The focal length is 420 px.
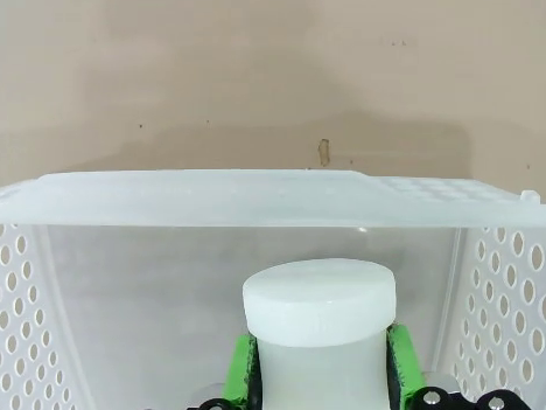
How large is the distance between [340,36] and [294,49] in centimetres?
1.7

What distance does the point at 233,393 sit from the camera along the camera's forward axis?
0.111 metres

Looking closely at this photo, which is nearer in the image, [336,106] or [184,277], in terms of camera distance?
[336,106]

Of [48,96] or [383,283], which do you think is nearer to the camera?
[383,283]

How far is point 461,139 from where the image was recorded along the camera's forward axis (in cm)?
15.2

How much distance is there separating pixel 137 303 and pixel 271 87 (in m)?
0.109

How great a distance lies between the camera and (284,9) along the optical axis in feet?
0.468

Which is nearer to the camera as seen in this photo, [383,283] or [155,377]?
[383,283]

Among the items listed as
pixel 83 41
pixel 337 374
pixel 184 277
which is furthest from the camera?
pixel 184 277

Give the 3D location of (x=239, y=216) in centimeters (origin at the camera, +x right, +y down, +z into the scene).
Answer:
(-0.7, 0.2, 8.7)

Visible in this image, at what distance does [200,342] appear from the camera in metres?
0.183

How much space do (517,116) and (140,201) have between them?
0.144 m

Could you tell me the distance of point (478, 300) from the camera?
0.151 meters

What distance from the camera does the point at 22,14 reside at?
0.475 feet

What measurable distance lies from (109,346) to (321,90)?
15.0 centimetres

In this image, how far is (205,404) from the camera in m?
0.106

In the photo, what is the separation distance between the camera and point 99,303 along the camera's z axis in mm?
180

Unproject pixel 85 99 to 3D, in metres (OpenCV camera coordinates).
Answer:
(-0.075, -0.043, 0.155)

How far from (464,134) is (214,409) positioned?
0.132 m

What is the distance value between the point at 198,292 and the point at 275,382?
0.059 m

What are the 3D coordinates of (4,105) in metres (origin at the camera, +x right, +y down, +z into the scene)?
(-0.118, -0.045, 0.156)

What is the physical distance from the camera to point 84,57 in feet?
0.492

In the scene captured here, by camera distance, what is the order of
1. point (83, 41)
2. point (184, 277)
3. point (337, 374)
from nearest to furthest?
point (337, 374) < point (83, 41) < point (184, 277)
